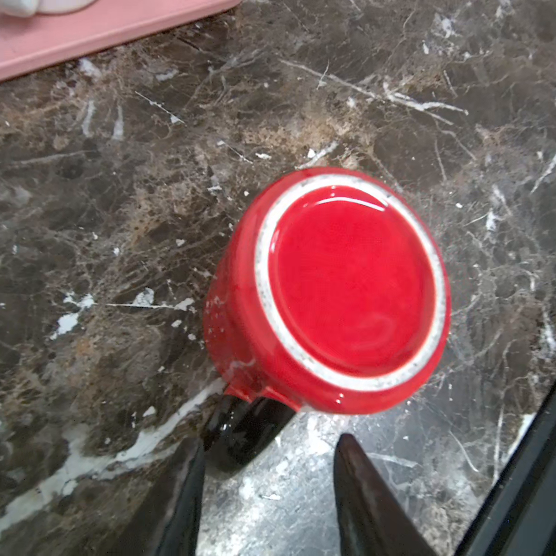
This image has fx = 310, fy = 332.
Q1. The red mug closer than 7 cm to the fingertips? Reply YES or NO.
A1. YES.

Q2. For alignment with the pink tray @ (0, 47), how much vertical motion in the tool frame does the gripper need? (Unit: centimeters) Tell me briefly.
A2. A correction of 11.8 cm up.

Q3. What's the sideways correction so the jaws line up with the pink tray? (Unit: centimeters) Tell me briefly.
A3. 15.1 cm left.

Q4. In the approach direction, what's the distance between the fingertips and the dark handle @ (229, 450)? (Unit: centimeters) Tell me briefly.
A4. About 3.8 cm, forward only.

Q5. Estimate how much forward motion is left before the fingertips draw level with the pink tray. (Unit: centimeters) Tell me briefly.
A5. Roughly 15.6 cm ahead of the tips.

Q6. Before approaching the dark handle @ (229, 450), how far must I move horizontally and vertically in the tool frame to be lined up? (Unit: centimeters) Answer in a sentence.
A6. Shift 1.7 cm left and 4.9 cm down.

